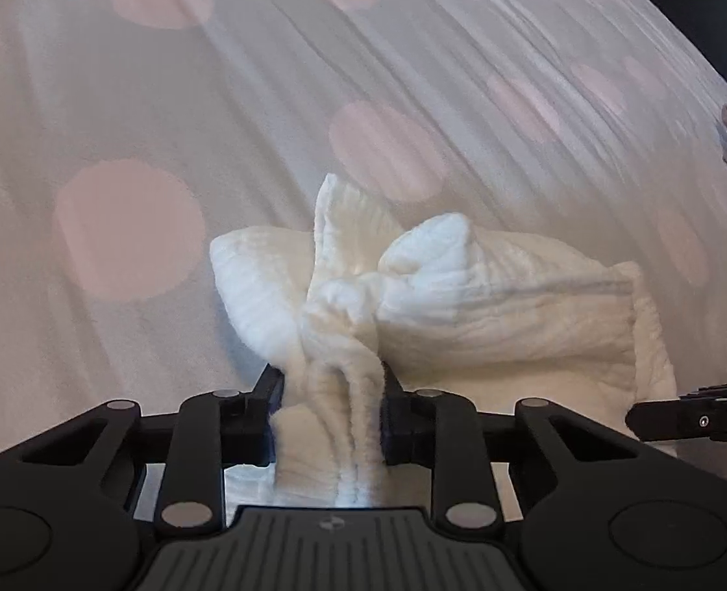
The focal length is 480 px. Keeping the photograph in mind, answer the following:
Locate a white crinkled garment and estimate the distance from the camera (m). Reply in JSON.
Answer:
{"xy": [491, 306], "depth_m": 0.140}

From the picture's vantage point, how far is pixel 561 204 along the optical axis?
0.302 m

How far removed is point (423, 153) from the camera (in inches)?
10.81

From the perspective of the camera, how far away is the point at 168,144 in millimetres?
217

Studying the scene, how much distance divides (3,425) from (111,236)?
0.307ft

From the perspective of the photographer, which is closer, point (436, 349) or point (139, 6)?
point (436, 349)

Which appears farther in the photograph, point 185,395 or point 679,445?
point 679,445

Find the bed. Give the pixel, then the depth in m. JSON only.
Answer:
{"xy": [198, 52], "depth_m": 0.251}

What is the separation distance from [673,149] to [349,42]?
366 mm

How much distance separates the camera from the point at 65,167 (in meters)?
0.192

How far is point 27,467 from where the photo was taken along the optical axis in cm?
5.9

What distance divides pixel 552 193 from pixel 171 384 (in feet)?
0.853

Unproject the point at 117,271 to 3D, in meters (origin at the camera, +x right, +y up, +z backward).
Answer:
(-0.102, 0.009, -0.183)

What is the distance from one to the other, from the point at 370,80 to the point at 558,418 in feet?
0.856

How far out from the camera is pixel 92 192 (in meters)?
0.192

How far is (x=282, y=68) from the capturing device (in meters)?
0.268

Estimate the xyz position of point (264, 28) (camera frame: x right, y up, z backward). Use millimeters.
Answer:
(-64, 176, -280)

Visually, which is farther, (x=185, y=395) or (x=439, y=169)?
(x=439, y=169)

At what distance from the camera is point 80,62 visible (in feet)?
0.715
